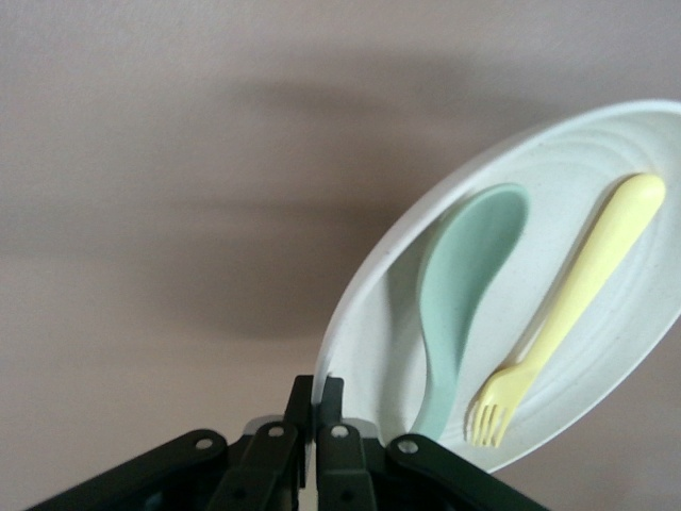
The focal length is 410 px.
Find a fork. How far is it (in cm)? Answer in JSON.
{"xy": [569, 309], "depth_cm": 18.5}
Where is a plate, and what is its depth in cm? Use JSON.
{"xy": [553, 192], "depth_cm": 14.9}
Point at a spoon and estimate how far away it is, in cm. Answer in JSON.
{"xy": [457, 286], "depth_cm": 14.5}
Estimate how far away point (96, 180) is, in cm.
26.8
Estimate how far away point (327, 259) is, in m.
0.319
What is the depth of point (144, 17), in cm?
23.1
